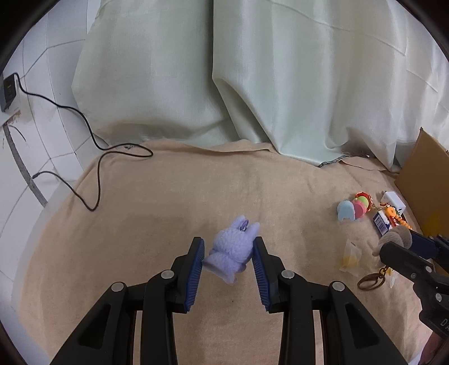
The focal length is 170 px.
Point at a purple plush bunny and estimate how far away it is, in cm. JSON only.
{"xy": [233, 250], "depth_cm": 10.3}
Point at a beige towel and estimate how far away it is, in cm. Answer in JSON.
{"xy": [157, 213], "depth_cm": 23.1}
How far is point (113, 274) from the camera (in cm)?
16.4
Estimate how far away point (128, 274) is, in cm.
16.6
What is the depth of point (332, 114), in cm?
29.5
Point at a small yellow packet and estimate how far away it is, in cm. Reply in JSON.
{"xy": [351, 255], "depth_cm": 17.8}
